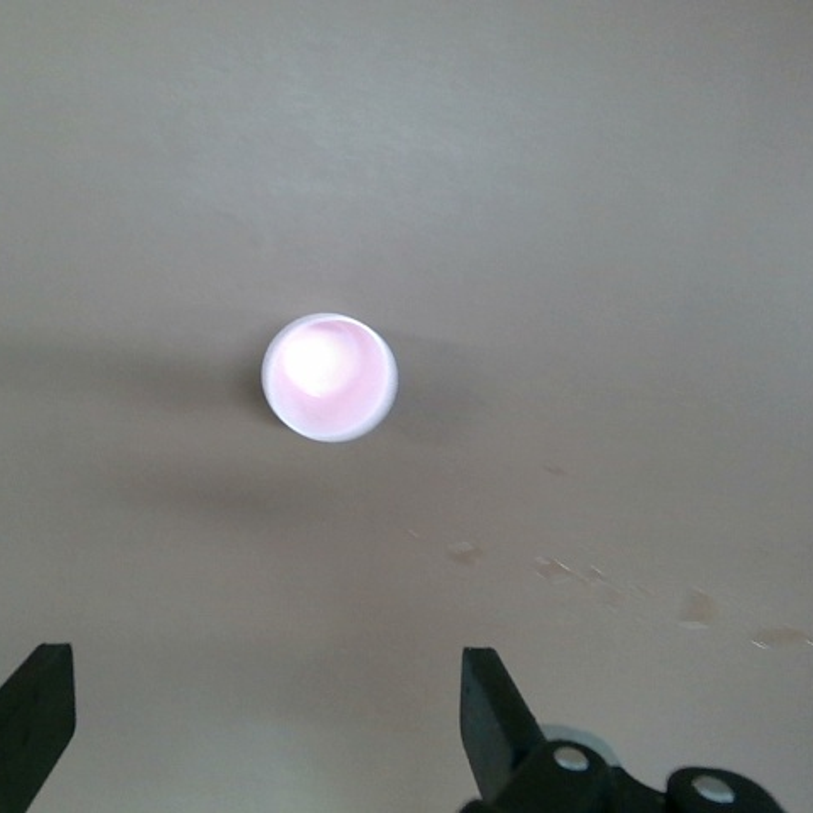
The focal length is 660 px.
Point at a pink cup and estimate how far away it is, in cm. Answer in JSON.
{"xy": [327, 368], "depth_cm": 44.3}
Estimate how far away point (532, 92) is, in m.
0.44
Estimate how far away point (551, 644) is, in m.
0.54
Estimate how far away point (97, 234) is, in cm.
44.7
